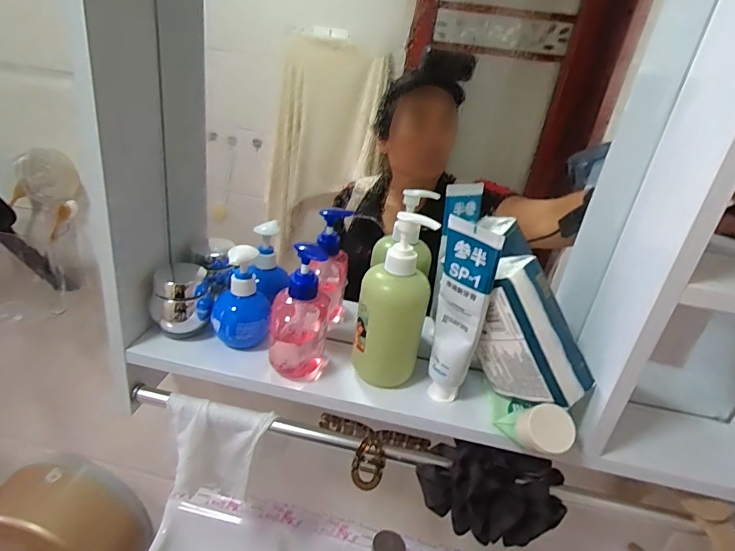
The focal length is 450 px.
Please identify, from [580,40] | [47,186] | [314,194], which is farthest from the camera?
[314,194]

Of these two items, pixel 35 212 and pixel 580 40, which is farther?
pixel 580 40

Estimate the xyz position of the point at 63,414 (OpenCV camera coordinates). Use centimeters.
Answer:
(-54.7, 25.0, 78.0)

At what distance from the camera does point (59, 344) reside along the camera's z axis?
65.2 cm

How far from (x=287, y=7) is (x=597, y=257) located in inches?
73.69

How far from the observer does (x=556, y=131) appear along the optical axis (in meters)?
1.838

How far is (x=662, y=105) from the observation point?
1.398ft

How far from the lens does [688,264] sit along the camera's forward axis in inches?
14.19

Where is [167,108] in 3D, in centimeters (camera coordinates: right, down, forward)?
(-21.7, -18.1, 47.7)

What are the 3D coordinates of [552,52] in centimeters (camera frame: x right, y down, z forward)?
(66.8, -81.2, 168.7)

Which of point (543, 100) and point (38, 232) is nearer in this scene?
point (38, 232)

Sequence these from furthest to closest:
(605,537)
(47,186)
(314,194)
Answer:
(314,194)
(605,537)
(47,186)

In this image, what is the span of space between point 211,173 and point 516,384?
72.42 inches

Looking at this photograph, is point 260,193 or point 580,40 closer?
point 580,40

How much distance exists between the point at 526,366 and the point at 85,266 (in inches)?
21.33

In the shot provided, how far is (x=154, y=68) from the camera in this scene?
1.455 feet

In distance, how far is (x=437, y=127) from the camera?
0.941 metres

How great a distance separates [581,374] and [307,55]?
5.689 ft

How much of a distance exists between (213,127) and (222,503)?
62.70 inches

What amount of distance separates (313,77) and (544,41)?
88.4 cm

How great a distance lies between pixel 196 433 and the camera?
0.512 metres

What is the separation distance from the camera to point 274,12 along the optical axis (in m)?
1.852

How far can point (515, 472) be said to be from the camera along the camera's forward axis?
47.8cm
